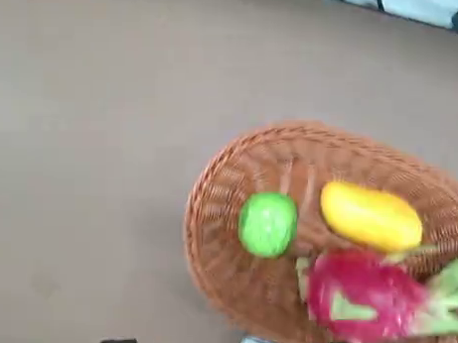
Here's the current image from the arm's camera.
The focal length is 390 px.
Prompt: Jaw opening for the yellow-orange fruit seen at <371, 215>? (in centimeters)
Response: roughly 6.1 cm

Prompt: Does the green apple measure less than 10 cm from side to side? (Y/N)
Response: Y

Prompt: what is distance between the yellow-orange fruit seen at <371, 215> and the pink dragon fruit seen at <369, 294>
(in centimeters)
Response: roughly 9.1 cm

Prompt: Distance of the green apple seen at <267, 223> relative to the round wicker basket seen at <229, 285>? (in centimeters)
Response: roughly 9.9 cm

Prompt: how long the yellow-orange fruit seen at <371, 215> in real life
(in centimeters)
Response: roughly 11.5 cm

